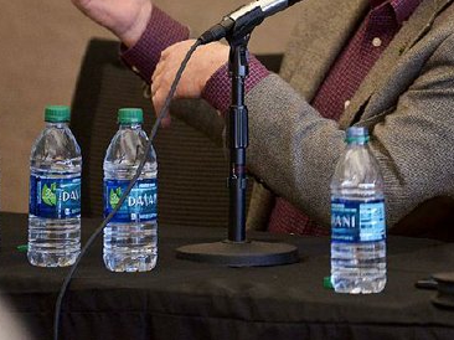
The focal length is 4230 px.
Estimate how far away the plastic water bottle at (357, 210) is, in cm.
495.7
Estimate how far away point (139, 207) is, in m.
5.153
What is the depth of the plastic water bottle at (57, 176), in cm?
522.3
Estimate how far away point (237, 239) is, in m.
5.157
